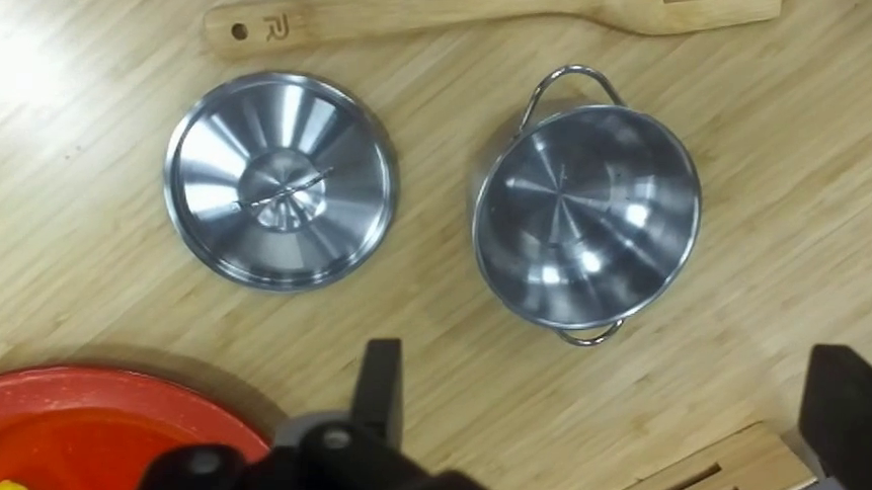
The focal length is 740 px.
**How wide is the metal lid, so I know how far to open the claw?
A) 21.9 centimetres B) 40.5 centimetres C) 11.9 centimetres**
C) 11.9 centimetres

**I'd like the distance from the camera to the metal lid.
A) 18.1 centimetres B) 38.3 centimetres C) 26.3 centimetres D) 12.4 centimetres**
B) 38.3 centimetres

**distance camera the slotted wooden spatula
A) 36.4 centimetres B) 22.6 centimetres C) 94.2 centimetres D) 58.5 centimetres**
A) 36.4 centimetres

